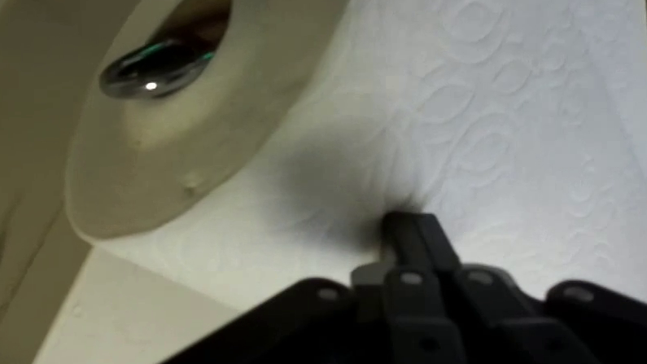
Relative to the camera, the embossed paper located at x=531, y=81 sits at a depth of 17.5 cm.
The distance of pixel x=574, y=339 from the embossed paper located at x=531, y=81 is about 9.4 cm.
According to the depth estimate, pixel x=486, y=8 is 15.9 cm from the camera.
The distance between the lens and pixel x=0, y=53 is 49.5 cm.
